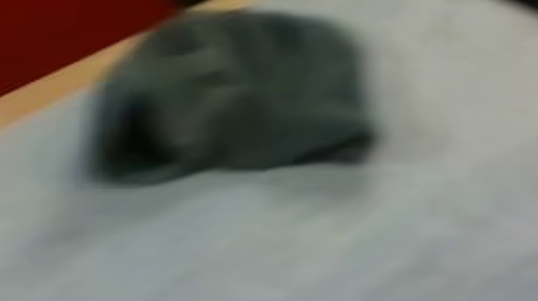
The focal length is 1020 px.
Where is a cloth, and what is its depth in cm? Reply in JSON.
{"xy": [245, 91], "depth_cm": 66.4}
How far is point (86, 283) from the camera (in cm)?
58.2
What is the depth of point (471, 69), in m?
0.694
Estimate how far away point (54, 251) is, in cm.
60.5
